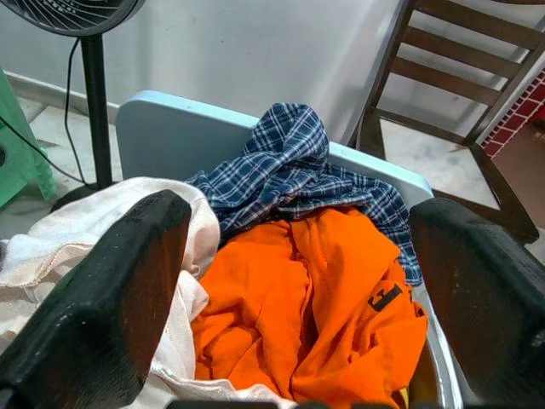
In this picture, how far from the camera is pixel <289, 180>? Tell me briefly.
Roughly 0.277 meters from the viewpoint.

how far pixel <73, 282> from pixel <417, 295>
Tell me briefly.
Around 0.348 meters.

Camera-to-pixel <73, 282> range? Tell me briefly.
0.059 meters, roughly.

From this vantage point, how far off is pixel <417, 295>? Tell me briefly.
Somewhere near 0.345 meters.

